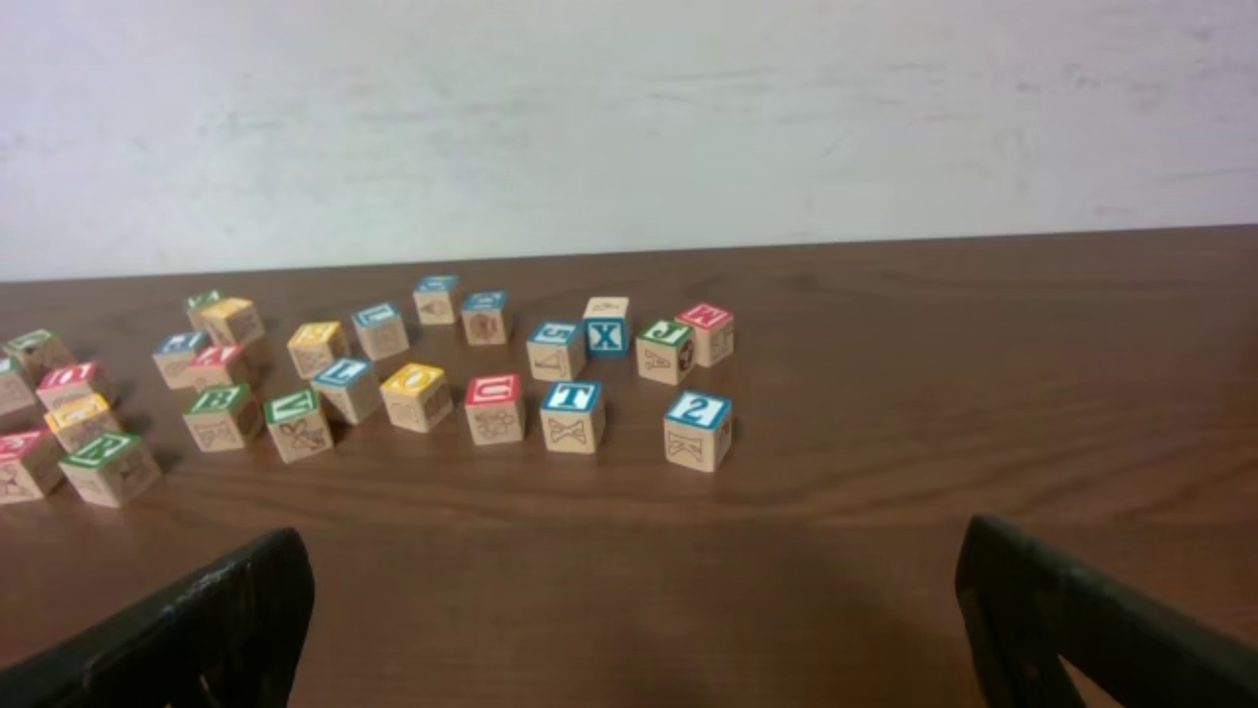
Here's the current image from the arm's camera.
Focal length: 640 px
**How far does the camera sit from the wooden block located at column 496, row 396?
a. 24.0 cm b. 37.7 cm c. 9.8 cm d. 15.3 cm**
b. 37.7 cm

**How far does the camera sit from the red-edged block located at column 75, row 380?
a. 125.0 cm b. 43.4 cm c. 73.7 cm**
b. 43.4 cm

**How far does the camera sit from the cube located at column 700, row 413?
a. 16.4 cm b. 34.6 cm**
b. 34.6 cm

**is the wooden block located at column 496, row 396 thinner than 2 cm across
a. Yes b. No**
b. No

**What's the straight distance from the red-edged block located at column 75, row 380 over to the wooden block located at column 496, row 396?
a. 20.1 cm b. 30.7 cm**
b. 30.7 cm

